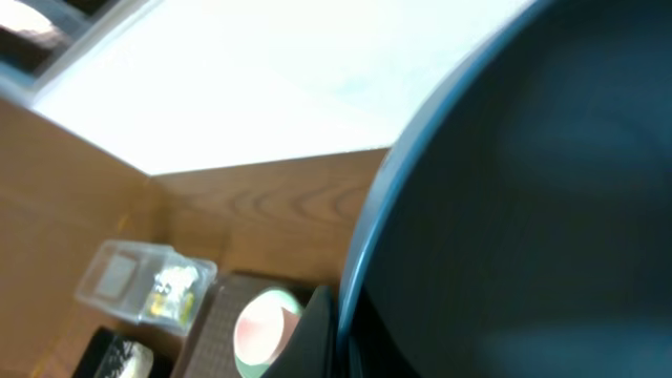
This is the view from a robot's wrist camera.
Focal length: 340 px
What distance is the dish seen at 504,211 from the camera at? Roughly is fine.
About 0.11 m
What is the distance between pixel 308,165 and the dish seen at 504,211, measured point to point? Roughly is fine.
About 0.57 m
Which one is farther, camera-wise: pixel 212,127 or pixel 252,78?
Pixel 212,127
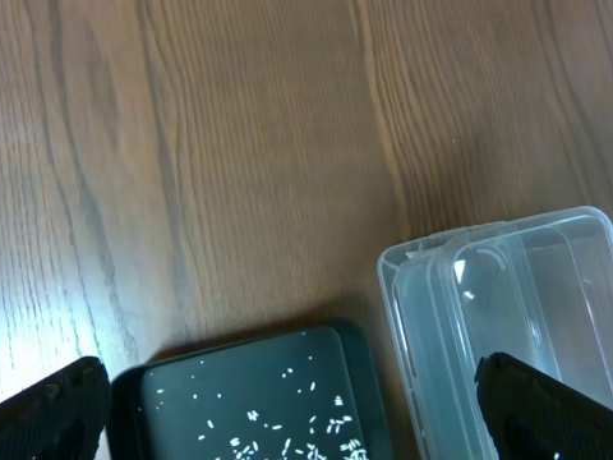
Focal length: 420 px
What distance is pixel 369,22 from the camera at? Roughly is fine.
About 0.40 m
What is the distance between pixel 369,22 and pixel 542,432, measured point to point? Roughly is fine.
About 0.40 m
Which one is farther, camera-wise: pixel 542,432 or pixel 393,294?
Pixel 393,294
